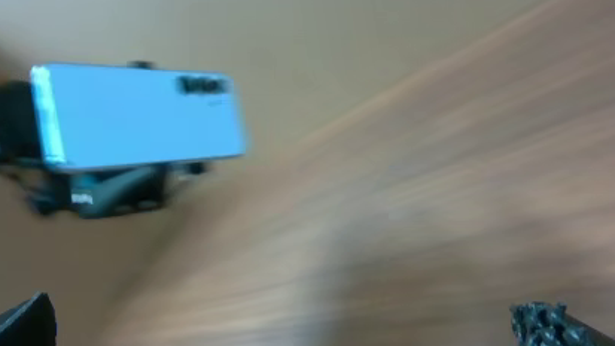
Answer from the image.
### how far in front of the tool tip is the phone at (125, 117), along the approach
The phone at (125, 117) is 0.224 m ahead.

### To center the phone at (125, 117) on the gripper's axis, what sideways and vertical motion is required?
Go 0.109 m left and 0.043 m down.

